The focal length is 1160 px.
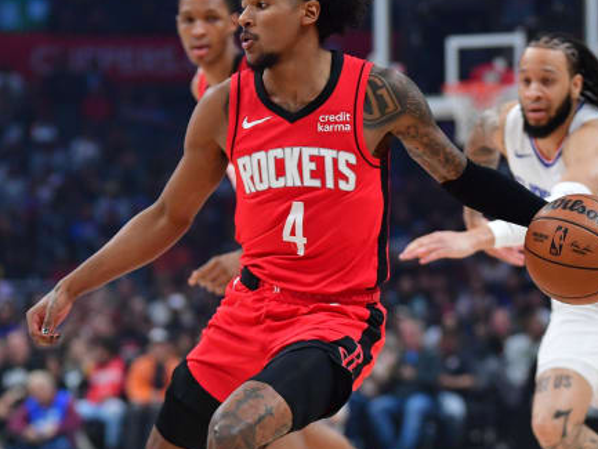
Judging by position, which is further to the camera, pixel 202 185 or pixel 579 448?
pixel 579 448

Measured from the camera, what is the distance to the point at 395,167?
17.0m

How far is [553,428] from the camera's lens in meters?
4.82

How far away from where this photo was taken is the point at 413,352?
10986mm

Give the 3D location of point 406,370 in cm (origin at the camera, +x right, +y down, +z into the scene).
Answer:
(99, 135, 1070)

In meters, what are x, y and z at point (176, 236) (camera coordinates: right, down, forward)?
(-0.43, 0.04, 4.06)

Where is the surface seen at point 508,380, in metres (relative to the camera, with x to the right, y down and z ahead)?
(1.91, 1.42, 10.61)

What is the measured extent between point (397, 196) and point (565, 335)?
1108 cm

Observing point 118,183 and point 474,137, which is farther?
point 118,183

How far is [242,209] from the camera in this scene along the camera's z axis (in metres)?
3.92

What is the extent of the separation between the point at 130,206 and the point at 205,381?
1299cm

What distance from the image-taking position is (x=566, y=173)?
4795 millimetres

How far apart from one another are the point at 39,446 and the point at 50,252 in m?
5.25

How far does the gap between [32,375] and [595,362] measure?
24.8ft

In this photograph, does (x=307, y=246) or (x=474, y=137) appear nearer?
(x=307, y=246)

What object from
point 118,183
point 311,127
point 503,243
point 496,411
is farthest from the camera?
point 118,183

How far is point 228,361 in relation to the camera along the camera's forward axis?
3.80 metres

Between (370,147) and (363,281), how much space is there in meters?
0.44

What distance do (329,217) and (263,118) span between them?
0.40 meters

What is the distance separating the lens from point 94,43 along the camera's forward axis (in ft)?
60.8

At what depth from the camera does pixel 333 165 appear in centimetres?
373

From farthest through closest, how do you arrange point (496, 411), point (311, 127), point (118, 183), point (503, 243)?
point (118, 183)
point (496, 411)
point (503, 243)
point (311, 127)

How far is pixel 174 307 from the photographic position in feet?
43.0
